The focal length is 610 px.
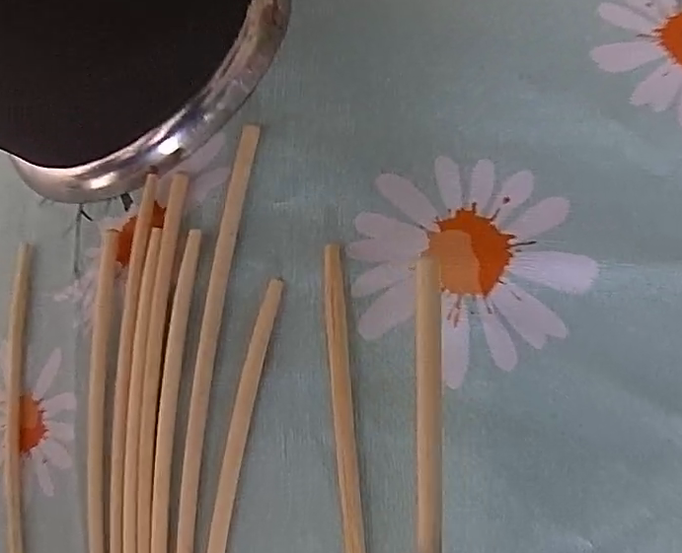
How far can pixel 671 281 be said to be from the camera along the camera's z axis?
0.460ft

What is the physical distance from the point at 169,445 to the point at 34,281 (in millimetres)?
82

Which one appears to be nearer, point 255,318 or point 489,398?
point 489,398

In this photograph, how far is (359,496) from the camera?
0.152 meters

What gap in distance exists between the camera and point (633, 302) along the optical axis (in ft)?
0.466

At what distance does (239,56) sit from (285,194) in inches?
1.96

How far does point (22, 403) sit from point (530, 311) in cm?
16.8

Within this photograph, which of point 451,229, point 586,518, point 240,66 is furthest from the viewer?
point 240,66

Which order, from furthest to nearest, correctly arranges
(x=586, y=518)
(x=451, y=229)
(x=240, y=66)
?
1. (x=240, y=66)
2. (x=451, y=229)
3. (x=586, y=518)

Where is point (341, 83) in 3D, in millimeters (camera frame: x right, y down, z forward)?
(-1, -59, 177)

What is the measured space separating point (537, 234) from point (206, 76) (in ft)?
0.354

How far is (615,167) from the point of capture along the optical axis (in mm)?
150

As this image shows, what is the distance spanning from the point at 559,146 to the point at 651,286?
0.045 m

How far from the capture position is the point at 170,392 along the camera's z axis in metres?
0.169

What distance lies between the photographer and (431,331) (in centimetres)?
15.0

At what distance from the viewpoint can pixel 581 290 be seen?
0.480 ft

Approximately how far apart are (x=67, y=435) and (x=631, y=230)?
0.591 feet

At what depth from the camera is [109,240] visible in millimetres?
186

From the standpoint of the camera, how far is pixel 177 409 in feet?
0.557

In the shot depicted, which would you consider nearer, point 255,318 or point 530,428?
point 530,428

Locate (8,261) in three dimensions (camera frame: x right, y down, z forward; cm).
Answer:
(-12.3, -1.3, 20.3)

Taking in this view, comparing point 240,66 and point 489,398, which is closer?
point 489,398

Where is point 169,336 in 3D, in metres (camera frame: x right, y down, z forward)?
(-0.050, 0.016, 0.172)
